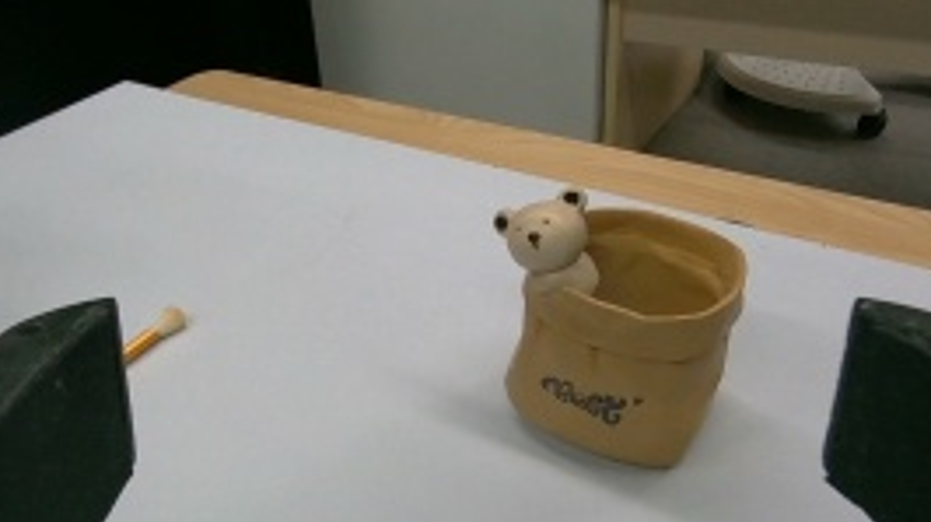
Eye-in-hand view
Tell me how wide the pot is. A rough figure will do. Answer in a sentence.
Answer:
The pot has a width of 73 millimeters.
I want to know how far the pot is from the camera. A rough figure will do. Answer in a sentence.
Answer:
The pot lies at roughly 260 millimeters from the camera.
